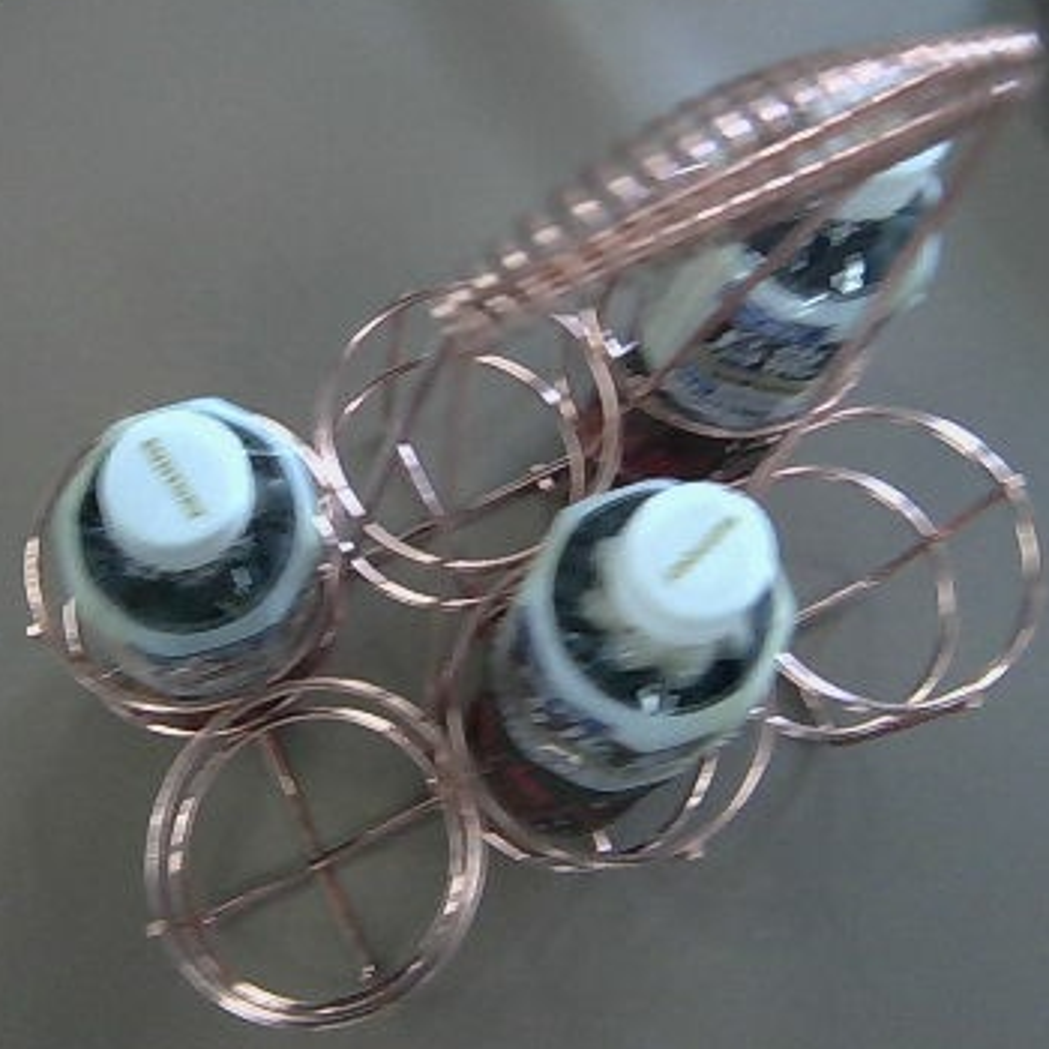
width of the white cap near 172,481 in scene: 3.4 cm
range the white cap near 172,481 to the bottle near 645,630: 10.9 cm
camera depth of the bottle near 645,630: 29.6 cm
depth reading for the white cap near 172,481: 31.4 cm
